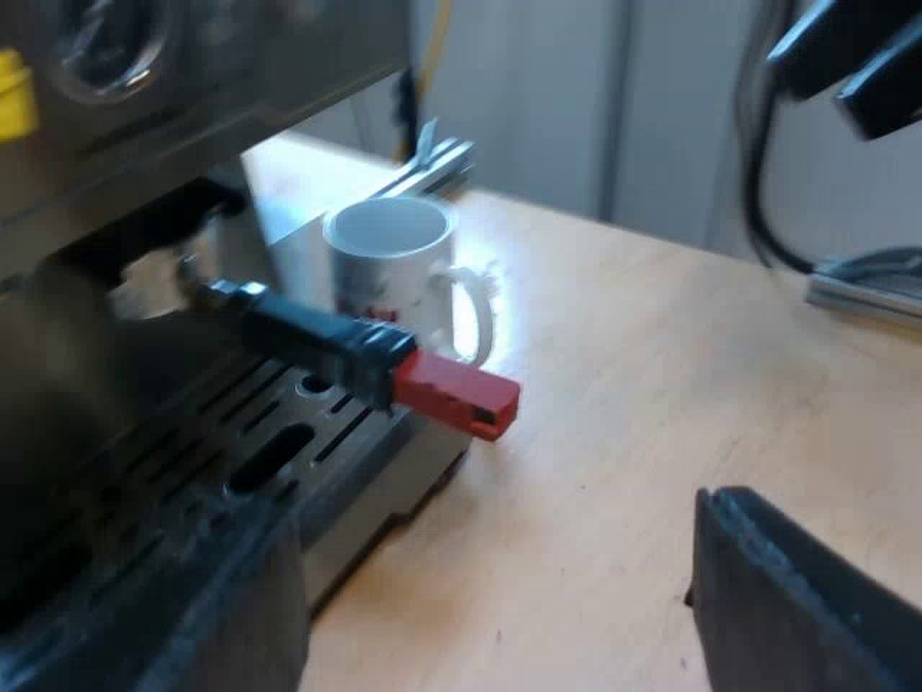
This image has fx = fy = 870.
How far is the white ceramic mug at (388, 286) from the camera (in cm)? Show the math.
Real size ≈ 9.4 cm
Endpoints: (333, 295), (477, 274)
Size in the image = √((477 − 333)² + (295 − 274)²) = 146 px
Depth = focal length × real size / size in the image = 870 × 9.4 / 146 = 56.0 cm
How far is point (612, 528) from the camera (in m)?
0.47
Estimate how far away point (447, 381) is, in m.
0.32
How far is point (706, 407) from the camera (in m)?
0.54
